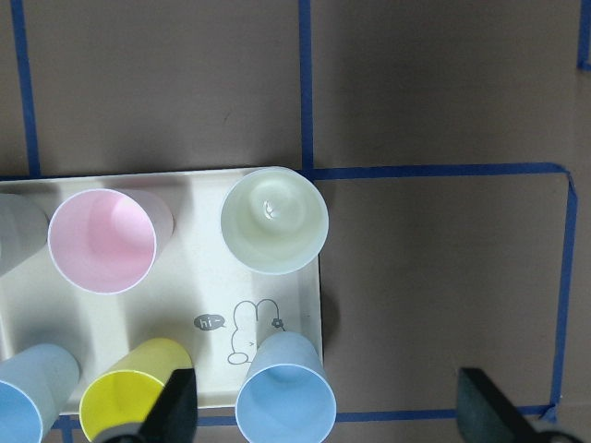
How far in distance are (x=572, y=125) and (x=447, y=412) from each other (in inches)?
11.39

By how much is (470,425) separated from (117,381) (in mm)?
305

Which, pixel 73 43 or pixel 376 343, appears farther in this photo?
pixel 376 343

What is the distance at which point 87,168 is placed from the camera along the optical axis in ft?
1.198

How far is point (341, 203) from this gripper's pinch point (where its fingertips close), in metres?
0.230

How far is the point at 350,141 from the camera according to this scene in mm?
368

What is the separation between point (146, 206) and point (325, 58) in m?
0.188

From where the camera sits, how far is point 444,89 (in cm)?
36.2

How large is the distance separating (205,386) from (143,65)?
0.959ft

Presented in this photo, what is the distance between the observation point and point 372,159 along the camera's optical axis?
371 millimetres

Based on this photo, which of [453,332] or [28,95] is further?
[453,332]

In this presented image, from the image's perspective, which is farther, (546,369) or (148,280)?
(546,369)

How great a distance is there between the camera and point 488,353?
40.6cm

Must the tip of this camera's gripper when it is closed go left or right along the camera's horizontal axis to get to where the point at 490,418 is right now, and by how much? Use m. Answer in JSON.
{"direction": "right", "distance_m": 0.042}

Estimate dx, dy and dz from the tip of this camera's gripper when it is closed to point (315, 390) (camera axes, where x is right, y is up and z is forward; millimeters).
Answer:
(2, -87, 205)

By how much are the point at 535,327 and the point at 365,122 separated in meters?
0.252

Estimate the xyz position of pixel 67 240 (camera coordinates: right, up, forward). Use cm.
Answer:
(-16.9, -1.4, 31.0)

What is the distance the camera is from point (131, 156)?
364 millimetres

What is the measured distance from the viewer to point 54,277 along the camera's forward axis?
0.378 metres

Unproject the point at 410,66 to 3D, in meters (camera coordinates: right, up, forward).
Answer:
(0.093, 0.129, 0.358)

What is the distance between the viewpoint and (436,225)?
1.255ft

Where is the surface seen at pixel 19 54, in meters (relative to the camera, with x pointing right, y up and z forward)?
(-0.230, 0.136, 0.349)

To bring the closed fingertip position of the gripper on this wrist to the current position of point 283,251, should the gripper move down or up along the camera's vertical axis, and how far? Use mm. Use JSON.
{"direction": "up", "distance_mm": 33}

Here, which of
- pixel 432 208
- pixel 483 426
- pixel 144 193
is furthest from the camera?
pixel 432 208

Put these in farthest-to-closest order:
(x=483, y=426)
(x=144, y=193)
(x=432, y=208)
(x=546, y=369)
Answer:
1. (x=546, y=369)
2. (x=432, y=208)
3. (x=144, y=193)
4. (x=483, y=426)

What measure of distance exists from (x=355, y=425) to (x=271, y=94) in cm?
32.0

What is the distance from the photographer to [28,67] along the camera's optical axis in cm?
35.1
